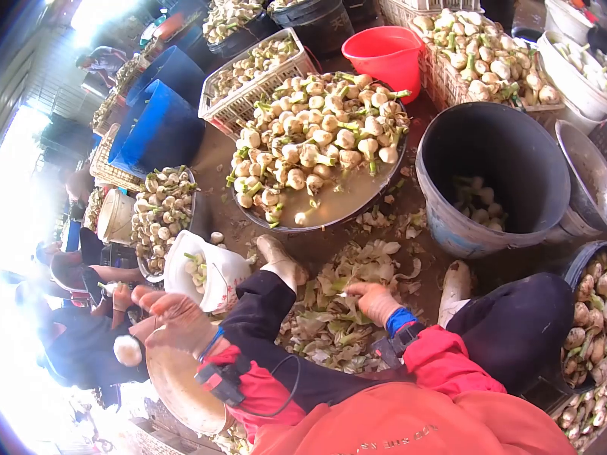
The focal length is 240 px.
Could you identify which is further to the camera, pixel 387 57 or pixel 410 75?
pixel 410 75

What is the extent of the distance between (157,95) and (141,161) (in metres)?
0.390

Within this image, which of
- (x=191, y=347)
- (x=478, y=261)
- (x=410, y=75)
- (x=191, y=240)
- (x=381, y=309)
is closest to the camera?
(x=191, y=347)

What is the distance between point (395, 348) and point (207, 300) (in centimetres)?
55.0

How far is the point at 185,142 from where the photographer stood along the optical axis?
122.6 cm

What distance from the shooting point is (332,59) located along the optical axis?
1002mm

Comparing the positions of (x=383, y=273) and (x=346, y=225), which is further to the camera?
(x=346, y=225)

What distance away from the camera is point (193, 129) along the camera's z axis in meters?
1.261

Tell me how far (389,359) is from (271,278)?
374mm

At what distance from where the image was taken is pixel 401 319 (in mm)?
375

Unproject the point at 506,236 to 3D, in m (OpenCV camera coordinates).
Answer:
(0.319, 0.012, 0.270)

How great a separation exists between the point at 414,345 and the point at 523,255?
57.8 cm

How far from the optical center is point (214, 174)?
46.38 inches

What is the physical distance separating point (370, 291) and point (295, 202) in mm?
337

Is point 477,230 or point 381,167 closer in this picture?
point 477,230

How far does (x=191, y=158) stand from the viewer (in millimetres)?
1284

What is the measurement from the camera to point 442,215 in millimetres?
349

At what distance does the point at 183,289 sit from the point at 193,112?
112.8 cm

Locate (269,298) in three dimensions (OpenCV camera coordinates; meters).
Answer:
(-0.084, 0.172, 0.550)

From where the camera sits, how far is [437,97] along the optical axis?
0.681 m

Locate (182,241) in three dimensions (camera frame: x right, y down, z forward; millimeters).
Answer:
(-437, 47, 765)

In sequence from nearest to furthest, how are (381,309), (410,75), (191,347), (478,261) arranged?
(191,347) < (381,309) < (478,261) < (410,75)

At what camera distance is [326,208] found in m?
0.626
